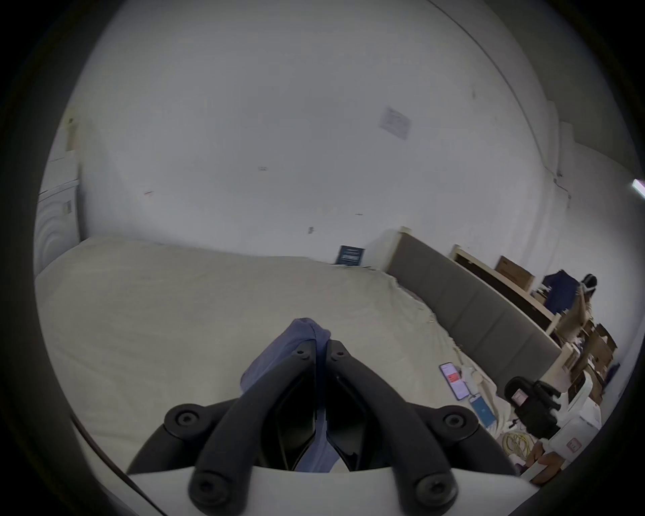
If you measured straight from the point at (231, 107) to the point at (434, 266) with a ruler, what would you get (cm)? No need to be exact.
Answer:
approximately 132 cm
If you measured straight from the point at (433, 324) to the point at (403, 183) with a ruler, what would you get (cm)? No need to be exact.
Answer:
approximately 87 cm
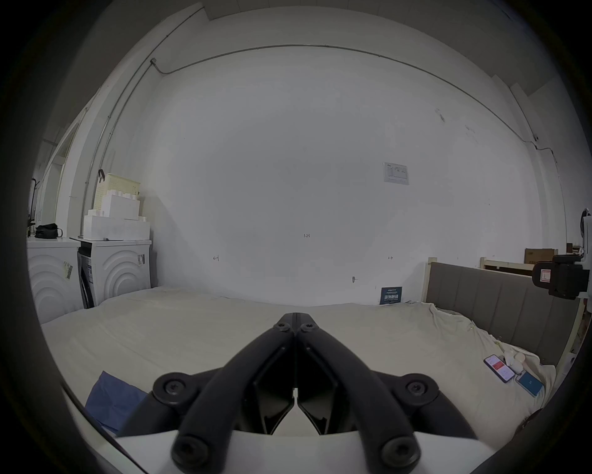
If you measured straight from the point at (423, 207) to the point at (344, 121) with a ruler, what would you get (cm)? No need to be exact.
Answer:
approximately 91 cm
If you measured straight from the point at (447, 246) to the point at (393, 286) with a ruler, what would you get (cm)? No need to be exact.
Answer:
approximately 61 cm
